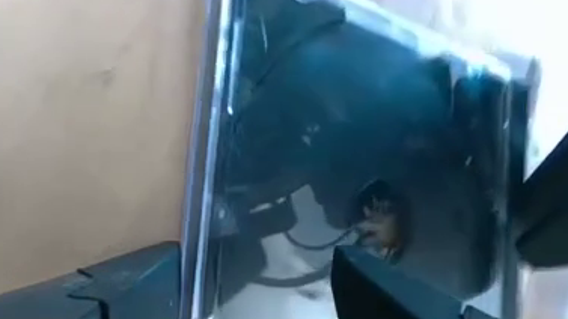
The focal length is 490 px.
From where the picture was taken, pixel <285, 140> is about 122 millimeters away.
Pixel <54, 51> sits 86 millimeters from the camera.
Taking depth into account, pixel <62, 42> and pixel <148, 164> are 29 millimeters apart.
Pixel <247, 143> appears at a camera distance of 114 millimeters.
Pixel <249, 139> is farther from the camera than pixel <62, 42> by 27 millimeters.
The real-world distance between pixel <54, 51> and pixel <285, 140> is approximately 57 millimeters.
Measured from the camera, pixel <282, 78> is 122 millimeters away.
In camera coordinates, pixel <148, 164> has a depth of 99 millimeters.
